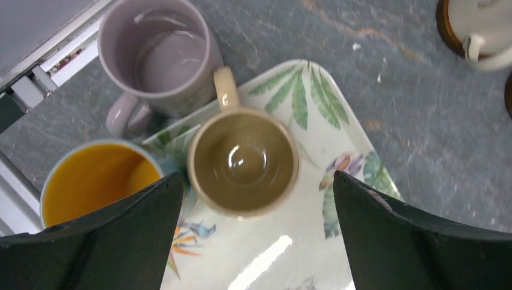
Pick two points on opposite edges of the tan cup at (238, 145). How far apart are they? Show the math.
True size ≈ 8.2 cm
Opposite edges: (194, 189), (270, 115)
Size in the image = √((270 − 194)² + (189 − 115)²) = 106 px
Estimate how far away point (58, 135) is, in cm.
28.4
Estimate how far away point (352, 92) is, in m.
0.31
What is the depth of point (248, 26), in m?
0.30
